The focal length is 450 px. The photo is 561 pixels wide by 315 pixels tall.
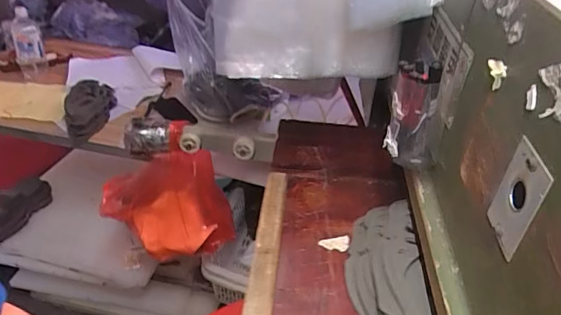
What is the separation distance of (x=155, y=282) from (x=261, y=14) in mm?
1085

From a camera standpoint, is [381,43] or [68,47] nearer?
[381,43]

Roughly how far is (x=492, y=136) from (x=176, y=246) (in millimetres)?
789

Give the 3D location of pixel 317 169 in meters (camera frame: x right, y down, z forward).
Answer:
(0.065, 0.021, 0.797)

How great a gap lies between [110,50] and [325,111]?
688mm

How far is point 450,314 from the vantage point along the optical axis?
1.482 feet

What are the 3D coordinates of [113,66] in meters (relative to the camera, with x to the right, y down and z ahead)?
(-0.494, -0.270, 1.337)

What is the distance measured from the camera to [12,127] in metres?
1.125

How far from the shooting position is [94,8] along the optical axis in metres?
2.104

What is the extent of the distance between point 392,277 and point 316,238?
0.135 m

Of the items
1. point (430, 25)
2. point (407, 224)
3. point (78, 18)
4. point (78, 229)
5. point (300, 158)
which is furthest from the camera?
point (78, 18)

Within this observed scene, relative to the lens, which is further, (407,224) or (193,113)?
(193,113)

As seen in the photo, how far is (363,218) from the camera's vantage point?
0.681 metres

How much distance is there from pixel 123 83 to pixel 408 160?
3.138ft

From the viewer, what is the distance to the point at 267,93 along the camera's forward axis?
1.117m

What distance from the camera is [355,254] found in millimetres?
622

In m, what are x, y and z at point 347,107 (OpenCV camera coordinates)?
(0.182, -0.135, 1.230)

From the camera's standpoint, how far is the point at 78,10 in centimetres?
208.2

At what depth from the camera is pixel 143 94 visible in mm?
1304

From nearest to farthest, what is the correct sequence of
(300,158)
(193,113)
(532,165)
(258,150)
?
(532,165) < (300,158) < (258,150) < (193,113)

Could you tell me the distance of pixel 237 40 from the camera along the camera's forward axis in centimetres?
64.6

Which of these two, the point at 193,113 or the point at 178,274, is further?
the point at 178,274

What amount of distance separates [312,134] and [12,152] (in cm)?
111.0
